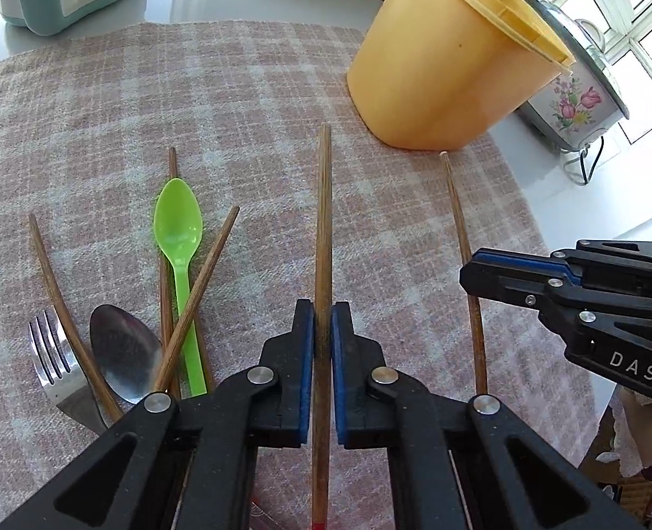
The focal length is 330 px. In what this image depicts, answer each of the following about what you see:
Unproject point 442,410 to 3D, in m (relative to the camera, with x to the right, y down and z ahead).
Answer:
(0.029, 0.037, 0.073)

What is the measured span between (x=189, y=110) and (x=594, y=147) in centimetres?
80.9

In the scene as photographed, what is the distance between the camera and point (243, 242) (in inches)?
6.75

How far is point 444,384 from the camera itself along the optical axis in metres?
0.193

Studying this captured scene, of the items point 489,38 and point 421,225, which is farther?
point 421,225

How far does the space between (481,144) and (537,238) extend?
0.112 m

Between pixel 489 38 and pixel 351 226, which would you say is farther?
pixel 351 226

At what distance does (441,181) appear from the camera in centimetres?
25.1

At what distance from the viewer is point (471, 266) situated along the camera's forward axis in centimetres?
14.9

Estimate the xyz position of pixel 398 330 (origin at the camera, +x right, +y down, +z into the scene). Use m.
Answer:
(0.043, 0.040, 0.192)

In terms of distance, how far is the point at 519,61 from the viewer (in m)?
0.143

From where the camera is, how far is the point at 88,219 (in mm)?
139

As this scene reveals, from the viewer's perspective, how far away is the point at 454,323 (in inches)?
8.29

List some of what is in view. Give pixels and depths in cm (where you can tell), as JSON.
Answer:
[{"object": "green plastic spoon", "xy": [179, 221], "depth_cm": 14.7}, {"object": "metal spoon", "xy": [124, 352], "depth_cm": 12.4}, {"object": "fork", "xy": [51, 354], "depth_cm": 10.8}, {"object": "flowered cooker", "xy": [571, 97], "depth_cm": 30.4}, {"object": "brown wooden chopstick", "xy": [323, 209]}, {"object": "plaid cloth", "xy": [51, 114], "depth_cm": 13.8}]

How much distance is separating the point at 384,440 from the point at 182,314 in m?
0.101

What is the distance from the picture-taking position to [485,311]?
0.225 m

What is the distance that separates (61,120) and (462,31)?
24.4 centimetres

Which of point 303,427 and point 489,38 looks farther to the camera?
point 489,38
